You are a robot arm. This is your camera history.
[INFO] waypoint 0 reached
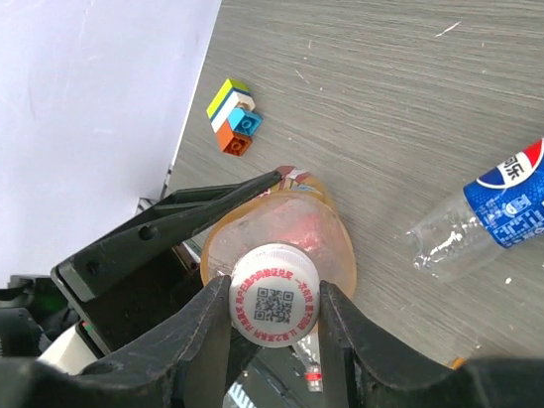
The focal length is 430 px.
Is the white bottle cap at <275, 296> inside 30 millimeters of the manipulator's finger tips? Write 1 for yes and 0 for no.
1
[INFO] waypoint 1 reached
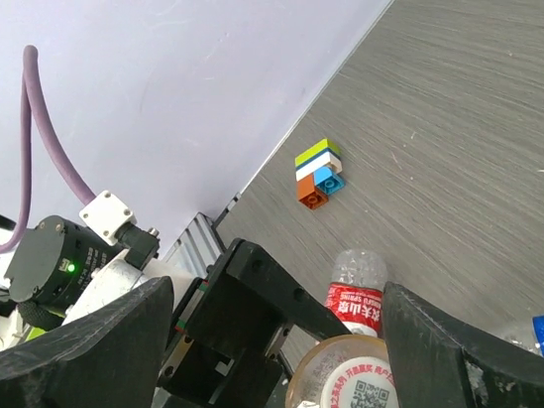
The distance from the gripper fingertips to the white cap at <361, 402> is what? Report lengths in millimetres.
47
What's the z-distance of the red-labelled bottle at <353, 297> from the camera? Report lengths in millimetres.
471
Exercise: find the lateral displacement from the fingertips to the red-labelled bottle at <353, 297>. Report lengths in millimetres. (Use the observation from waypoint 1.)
right: 80
